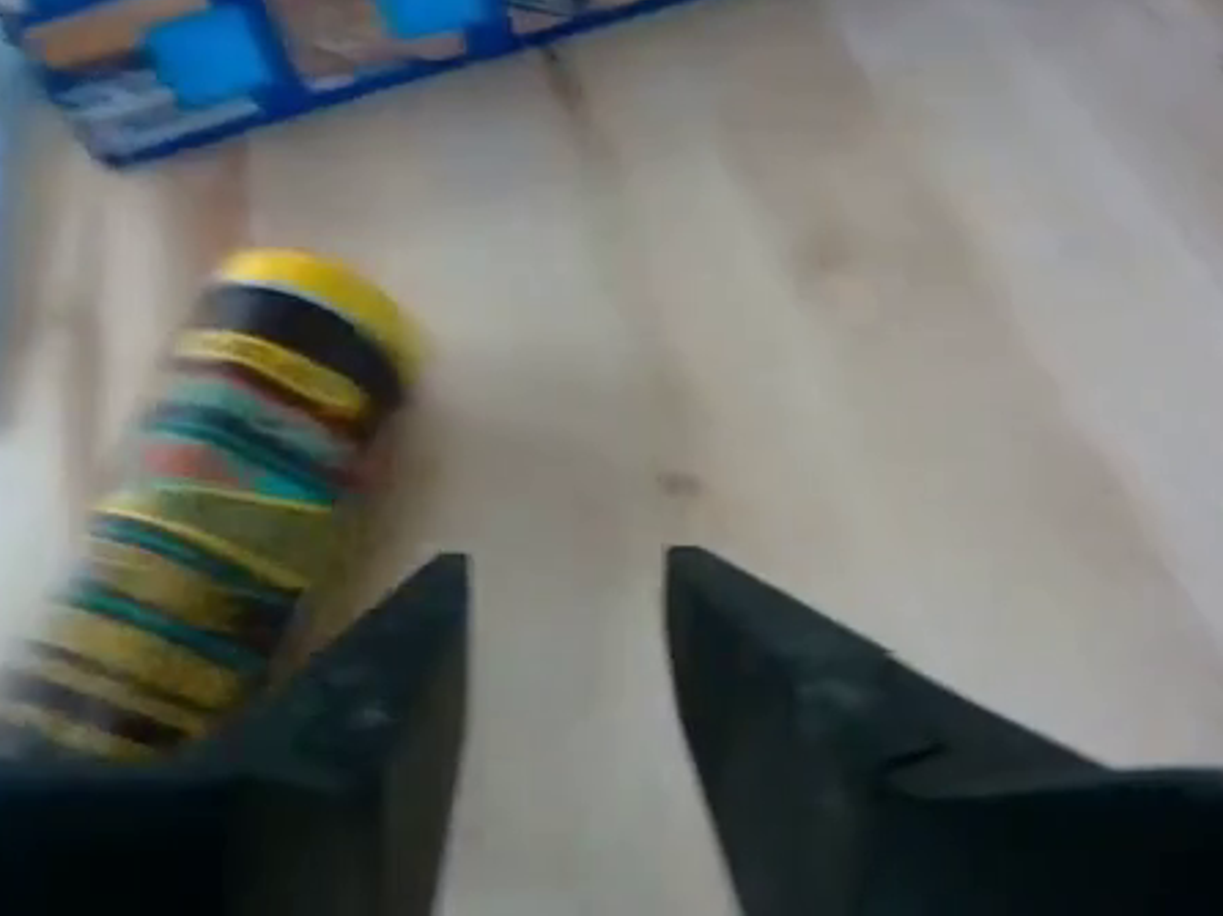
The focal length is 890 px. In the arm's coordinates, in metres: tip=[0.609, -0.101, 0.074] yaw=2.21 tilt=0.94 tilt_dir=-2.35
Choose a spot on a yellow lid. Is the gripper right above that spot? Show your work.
Yellow lid: pixel (305, 272)
Spot straight below the gripper: (620, 732)
Error right in the image ≈ -0.053 m
Error up in the image ≈ 0.080 m
Image right, in the arm's axes = (cos(yaw), sin(yaw)) = (cos(2.21), sin(2.21)) = (-0.597, 0.803)
Image up, in the arm's axes = (-sin(yaw), cos(yaw)) = (-0.803, -0.597)
Move = error right * image right + error up * image up = -0.053 * (-0.597, 0.803) + 0.080 * (-0.803, -0.597) = (-0.033, -0.090) m
Target = tip + move = (0.609, -0.101) + (-0.033, -0.090) = (0.576, -0.191) m
Length of the move = sqrt((-0.033)^2 + (-0.090)^2) = 0.096 m
Lined up (within 0.02 m)? 0.096 >= 0.02, so no
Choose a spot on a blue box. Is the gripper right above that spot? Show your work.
Blue box: pixel (196, 34)
Spot straight below the gripper: (620, 732)
Error right in the image ≈ -0.101 m
Error up in the image ≈ 0.183 m
Image right, in the arm's axes = (cos(yaw), sin(yaw)) = (cos(2.21), sin(2.21)) = (-0.597, 0.803)
Image up, in the arm's axes = (-sin(yaw), cos(yaw)) = (-0.803, -0.597)
Move = error right * image right + error up * image up = -0.101 * (-0.597, 0.803) + 0.183 * (-0.803, -0.597) = (-0.087, -0.190) m
Target = tip + move = (0.609, -0.101) + (-0.087, -0.190) = (0.522, -0.291) m
Length of the move = sqrt((-0.087)^2 + (-0.190)^2) = 0.209 m
Lined up (within 0.02 m)? 0.209 >= 0.02, so no
